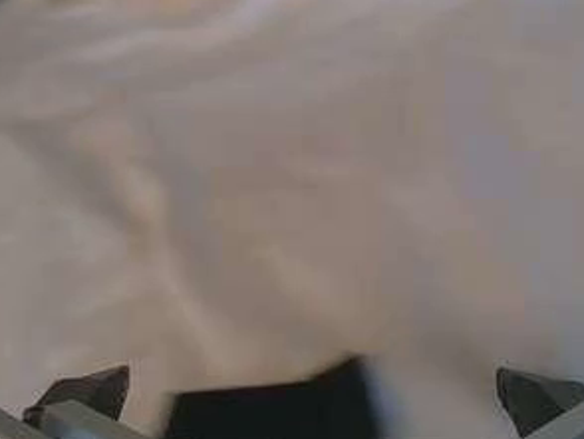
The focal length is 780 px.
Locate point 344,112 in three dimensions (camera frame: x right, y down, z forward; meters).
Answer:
(0.025, -0.050, 0.366)

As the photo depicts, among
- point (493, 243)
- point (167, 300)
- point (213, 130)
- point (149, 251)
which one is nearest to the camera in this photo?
point (493, 243)

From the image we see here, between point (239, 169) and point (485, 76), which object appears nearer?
point (485, 76)

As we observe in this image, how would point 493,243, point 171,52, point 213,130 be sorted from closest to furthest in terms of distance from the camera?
point 493,243
point 213,130
point 171,52

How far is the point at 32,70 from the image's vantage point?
725 mm

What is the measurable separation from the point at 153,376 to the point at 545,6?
0.729ft

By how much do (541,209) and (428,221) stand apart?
0.04 metres

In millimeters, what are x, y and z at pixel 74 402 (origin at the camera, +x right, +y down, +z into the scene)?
(-43, 36, 155)

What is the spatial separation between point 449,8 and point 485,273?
160 millimetres

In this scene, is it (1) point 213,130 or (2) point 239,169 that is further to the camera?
(1) point 213,130

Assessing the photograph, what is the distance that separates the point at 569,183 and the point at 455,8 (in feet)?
0.45

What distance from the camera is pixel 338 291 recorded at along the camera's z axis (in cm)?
28.6

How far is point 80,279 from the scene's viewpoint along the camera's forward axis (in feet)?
1.39

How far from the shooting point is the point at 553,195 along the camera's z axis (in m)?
0.26

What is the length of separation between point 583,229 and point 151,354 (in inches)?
7.44

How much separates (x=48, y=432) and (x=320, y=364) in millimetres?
133

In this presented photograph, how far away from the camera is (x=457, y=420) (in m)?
0.23

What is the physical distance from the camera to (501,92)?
0.30 m

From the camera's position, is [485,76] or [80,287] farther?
[80,287]

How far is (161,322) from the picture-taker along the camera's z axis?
0.35 m

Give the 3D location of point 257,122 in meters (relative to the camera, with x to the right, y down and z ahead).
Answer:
(-0.018, -0.052, 0.412)

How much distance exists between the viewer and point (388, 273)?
277mm

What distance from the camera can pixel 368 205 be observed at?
30.8cm
